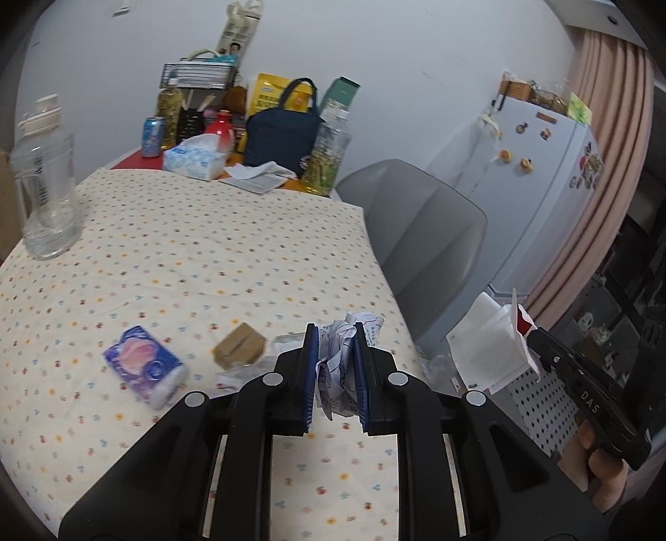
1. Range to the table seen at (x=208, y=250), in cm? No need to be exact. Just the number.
35
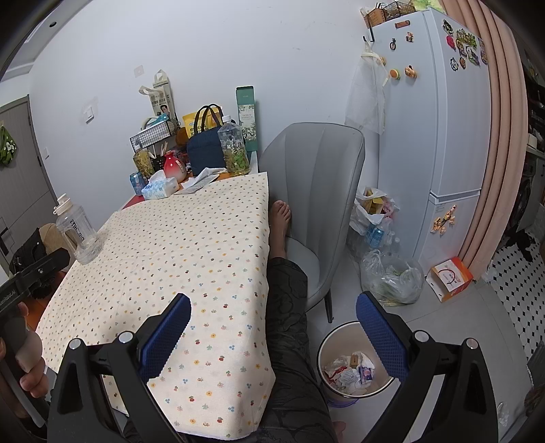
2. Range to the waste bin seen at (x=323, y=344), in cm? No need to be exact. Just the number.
52
